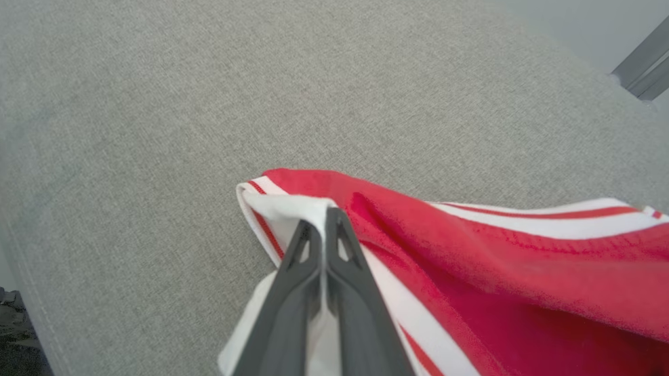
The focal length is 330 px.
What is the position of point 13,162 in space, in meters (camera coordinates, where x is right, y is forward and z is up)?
(-0.216, 0.204, 0.017)

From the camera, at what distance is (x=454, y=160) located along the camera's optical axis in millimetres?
225

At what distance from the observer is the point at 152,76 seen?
234 millimetres

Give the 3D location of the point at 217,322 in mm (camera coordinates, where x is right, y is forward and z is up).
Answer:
(-60, 167, -70)

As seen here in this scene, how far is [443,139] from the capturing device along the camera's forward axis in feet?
0.763

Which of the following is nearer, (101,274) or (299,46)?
(101,274)

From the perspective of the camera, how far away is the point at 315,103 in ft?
0.767

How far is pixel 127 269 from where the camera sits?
17.7 cm

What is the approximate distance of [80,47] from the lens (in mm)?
245

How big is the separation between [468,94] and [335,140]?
115 millimetres

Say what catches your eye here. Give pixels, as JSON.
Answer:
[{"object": "garment", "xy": [521, 273]}]

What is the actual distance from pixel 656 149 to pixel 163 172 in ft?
1.200

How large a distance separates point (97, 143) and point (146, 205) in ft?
0.204

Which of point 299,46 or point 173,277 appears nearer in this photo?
point 173,277

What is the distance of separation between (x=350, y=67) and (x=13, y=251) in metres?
0.253

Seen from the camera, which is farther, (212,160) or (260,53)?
(260,53)

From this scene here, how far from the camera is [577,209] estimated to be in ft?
0.690

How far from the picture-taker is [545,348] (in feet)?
0.572
